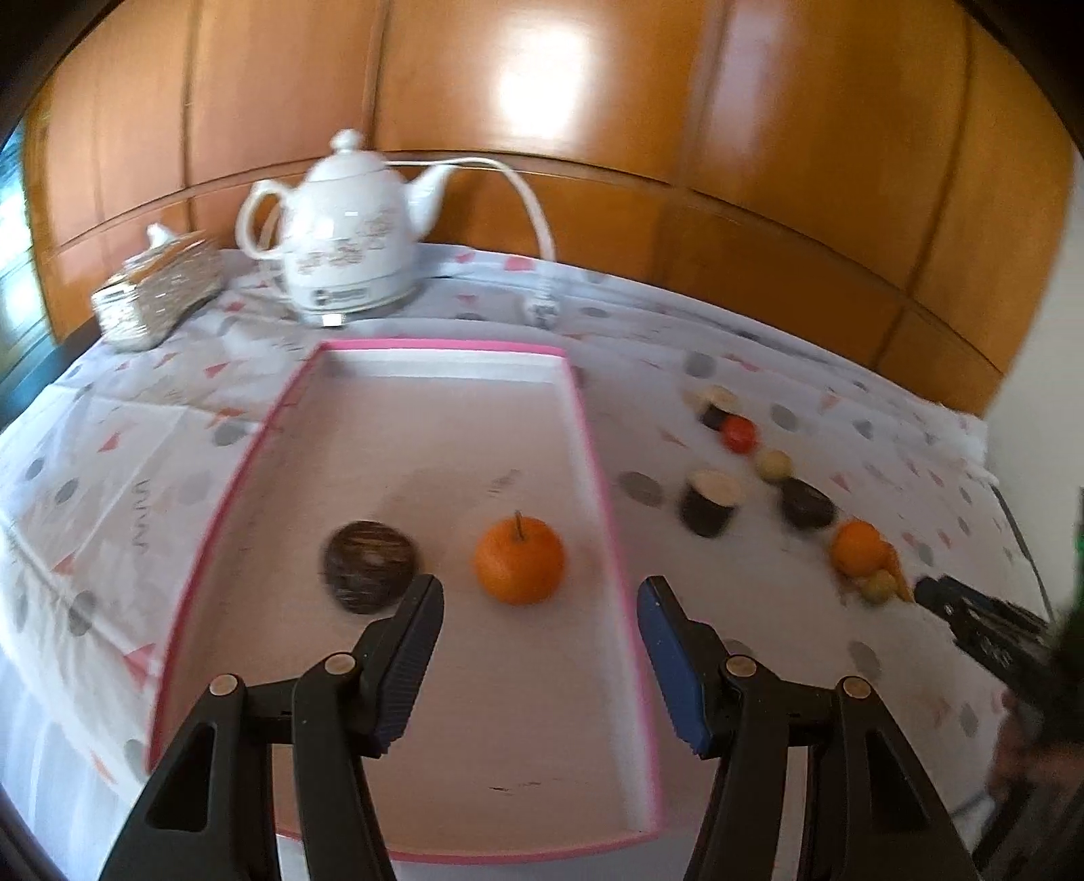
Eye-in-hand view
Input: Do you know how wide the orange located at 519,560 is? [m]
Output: Best guess: 0.039 m.
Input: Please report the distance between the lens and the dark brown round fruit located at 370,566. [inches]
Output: Looks like 6.3 in.
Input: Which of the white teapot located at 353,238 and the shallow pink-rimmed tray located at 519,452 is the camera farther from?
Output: I'd go with the white teapot.
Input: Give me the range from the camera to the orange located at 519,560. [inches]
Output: Approximately 6.4 in.
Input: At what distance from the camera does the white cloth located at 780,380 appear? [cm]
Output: 36.6 cm or so.
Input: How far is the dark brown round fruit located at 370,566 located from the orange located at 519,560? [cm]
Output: approx 6.2 cm
